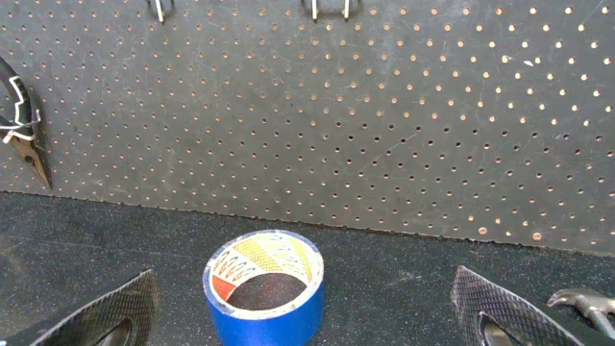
sideways alignment to the pegboard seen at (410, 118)	95 millimetres right
L/R of the hammer w.r.t. gripper	Right
tool-frame move to the tape roll	41 millimetres left, 151 millimetres down and 134 millimetres forward
